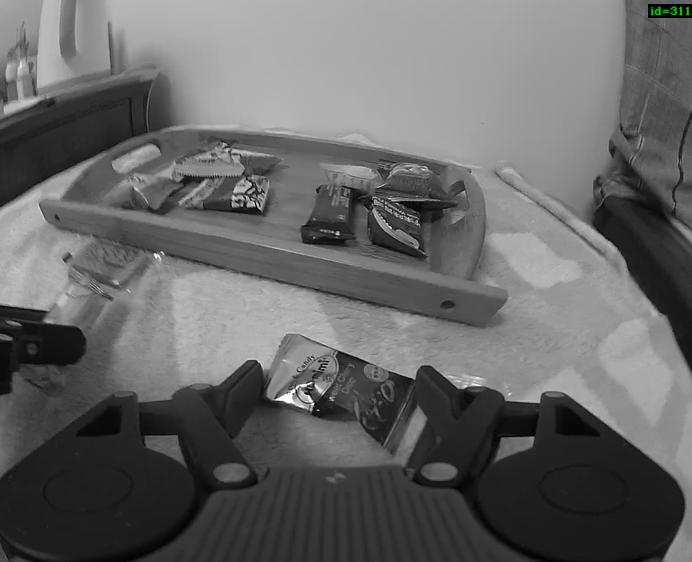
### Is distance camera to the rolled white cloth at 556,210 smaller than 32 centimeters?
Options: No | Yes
No

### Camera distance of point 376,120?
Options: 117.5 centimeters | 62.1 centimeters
62.1 centimeters

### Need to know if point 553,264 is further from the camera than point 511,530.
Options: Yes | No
Yes

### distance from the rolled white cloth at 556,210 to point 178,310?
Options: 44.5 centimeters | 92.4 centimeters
44.5 centimeters

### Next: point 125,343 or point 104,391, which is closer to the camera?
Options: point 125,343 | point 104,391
point 104,391

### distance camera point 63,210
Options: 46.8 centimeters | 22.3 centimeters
22.3 centimeters

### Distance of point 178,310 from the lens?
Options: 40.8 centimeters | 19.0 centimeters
19.0 centimeters

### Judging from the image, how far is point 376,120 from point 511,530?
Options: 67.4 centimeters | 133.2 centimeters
67.4 centimeters

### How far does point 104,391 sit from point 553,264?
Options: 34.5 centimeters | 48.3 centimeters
34.5 centimeters

